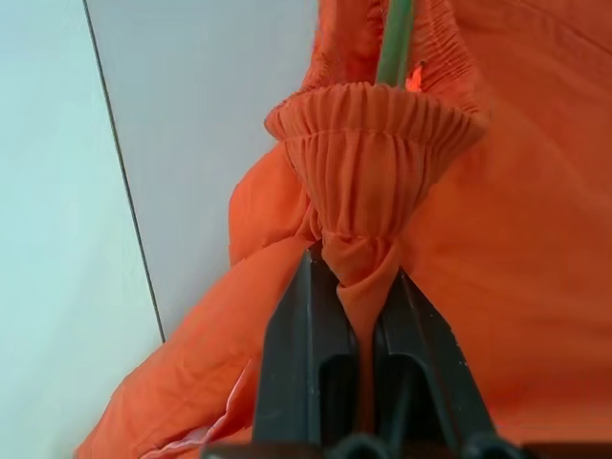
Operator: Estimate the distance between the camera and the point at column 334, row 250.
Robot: 67 mm.
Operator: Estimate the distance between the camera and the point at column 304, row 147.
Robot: 68 mm.
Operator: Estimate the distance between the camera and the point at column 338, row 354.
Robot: 60 mm.
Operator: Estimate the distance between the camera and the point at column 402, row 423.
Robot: 63 mm.
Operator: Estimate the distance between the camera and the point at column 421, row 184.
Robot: 66 mm.
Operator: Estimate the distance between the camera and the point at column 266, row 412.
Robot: 56 mm.
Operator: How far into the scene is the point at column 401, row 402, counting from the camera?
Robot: 62 mm.
